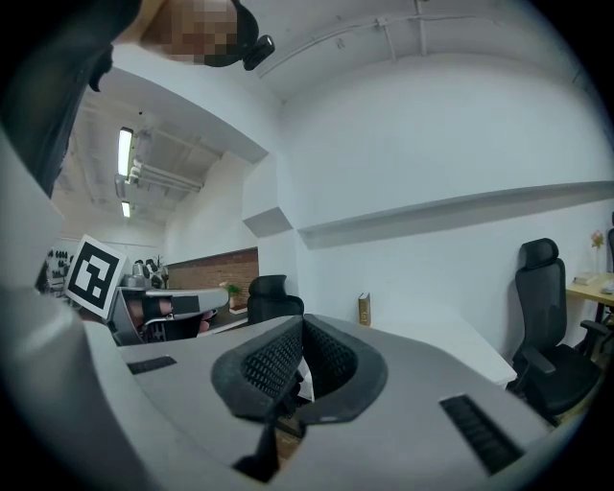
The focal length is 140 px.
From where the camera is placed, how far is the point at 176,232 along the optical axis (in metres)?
2.991

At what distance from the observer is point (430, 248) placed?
73.8 centimetres

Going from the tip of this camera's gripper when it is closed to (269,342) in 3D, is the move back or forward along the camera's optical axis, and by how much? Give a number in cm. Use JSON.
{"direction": "back", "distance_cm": 4.2}

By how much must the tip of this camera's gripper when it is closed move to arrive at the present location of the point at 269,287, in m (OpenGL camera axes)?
(-0.248, -0.241, -0.820)

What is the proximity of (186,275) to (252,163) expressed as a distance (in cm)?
297.9

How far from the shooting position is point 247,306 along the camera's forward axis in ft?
3.348

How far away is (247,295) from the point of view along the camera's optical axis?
1515mm

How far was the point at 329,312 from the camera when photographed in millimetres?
1023

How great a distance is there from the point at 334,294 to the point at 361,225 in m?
0.535

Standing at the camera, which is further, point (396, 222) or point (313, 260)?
point (313, 260)

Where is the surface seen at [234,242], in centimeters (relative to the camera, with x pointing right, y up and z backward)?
(-80.0, 1.2, -149.5)

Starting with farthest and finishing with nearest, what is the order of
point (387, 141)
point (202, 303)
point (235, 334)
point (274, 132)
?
point (274, 132), point (387, 141), point (202, 303), point (235, 334)

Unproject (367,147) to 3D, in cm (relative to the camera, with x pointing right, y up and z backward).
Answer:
(40.5, 64.4, -82.7)

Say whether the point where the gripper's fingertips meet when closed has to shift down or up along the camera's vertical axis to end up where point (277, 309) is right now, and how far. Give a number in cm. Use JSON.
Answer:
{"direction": "down", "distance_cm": 37.8}

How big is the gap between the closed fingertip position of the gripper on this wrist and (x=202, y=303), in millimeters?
114

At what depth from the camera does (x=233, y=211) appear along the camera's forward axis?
1.586m

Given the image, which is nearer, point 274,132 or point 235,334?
point 235,334

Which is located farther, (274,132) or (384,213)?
(274,132)

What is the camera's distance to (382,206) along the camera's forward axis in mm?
765

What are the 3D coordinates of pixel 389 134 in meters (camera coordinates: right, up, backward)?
(0.545, 0.725, -0.758)

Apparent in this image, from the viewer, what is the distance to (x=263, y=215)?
101.8cm

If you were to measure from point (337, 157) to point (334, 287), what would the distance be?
0.936m

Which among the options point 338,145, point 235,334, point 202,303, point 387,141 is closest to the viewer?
point 235,334

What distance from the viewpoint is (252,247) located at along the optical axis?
1345 millimetres

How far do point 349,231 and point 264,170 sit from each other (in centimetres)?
81.5

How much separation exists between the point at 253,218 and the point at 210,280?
5.372 feet

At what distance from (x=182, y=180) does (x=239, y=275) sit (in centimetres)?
224.5
